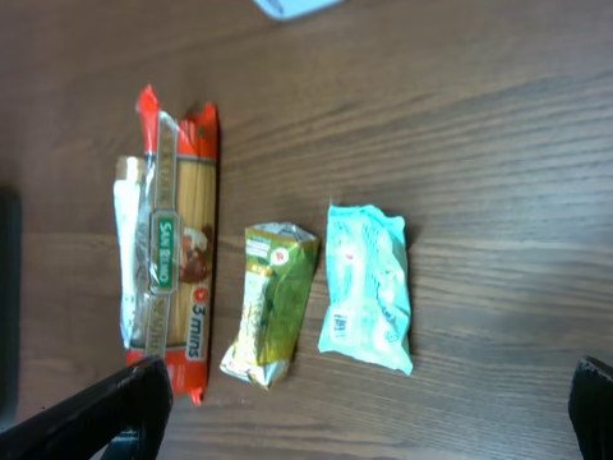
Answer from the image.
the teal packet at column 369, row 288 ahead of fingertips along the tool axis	0.20 metres
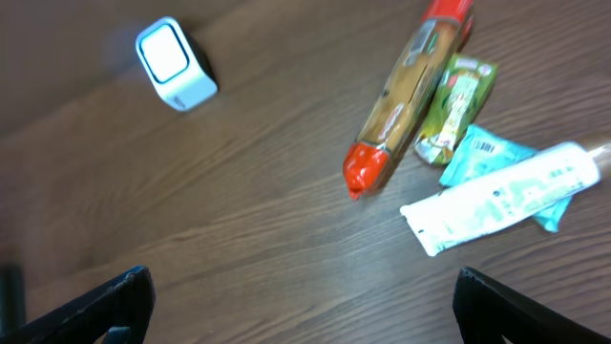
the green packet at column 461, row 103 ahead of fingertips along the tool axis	0.29 metres
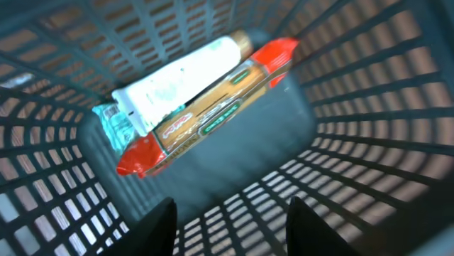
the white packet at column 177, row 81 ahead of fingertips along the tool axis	0.25 metres
